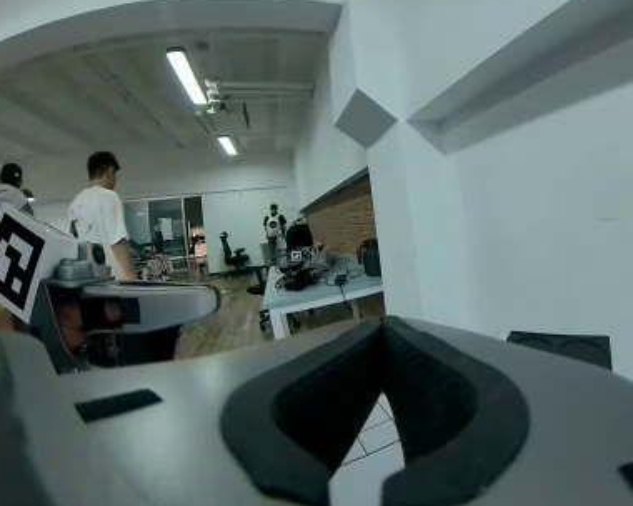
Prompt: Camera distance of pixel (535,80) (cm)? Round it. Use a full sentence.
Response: Pixel (535,80) has a depth from the camera of 39 centimeters.

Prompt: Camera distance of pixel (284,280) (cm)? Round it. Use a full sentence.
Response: Measured from the camera, pixel (284,280) is 160 centimeters away.

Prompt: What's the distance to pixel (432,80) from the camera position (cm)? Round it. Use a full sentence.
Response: The range from the camera to pixel (432,80) is 61 centimeters.

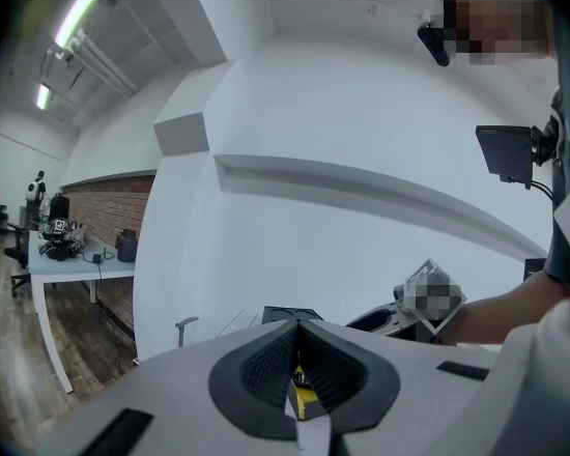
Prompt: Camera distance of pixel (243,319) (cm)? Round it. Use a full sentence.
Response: Pixel (243,319) has a depth from the camera of 55 centimeters.

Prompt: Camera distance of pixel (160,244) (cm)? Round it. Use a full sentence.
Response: Measured from the camera, pixel (160,244) is 73 centimeters away.

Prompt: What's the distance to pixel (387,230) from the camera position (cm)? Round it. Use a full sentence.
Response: The range from the camera to pixel (387,230) is 73 centimeters.

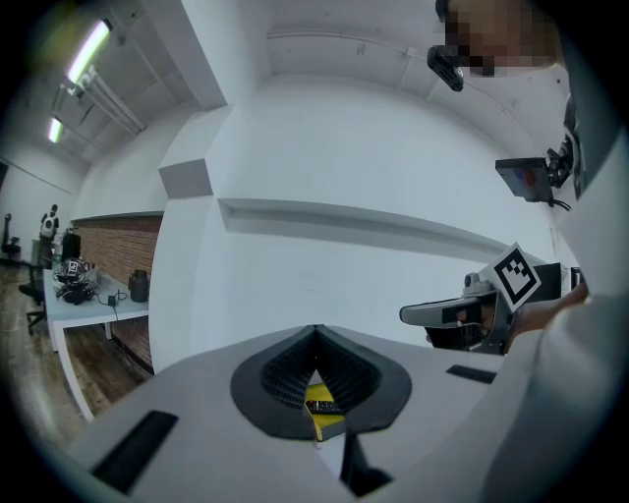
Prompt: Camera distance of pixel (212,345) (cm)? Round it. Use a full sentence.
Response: Pixel (212,345) has a depth from the camera of 72 centimeters.

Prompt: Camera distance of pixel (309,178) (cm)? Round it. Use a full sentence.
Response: Measured from the camera, pixel (309,178) is 74 centimeters away.

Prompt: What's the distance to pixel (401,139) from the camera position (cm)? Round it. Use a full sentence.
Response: The range from the camera to pixel (401,139) is 81 centimeters.

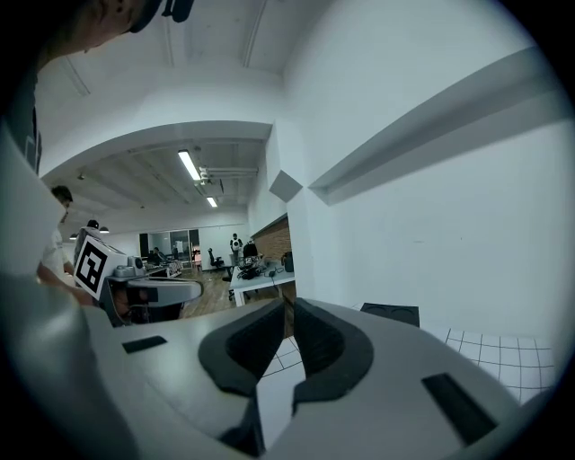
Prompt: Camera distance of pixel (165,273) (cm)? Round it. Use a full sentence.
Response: Pixel (165,273) has a depth from the camera of 310 centimeters.

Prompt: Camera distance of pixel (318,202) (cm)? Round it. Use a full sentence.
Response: Measured from the camera, pixel (318,202) is 98 centimeters away.

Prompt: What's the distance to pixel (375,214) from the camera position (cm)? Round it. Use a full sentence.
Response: The range from the camera to pixel (375,214) is 64 centimeters.

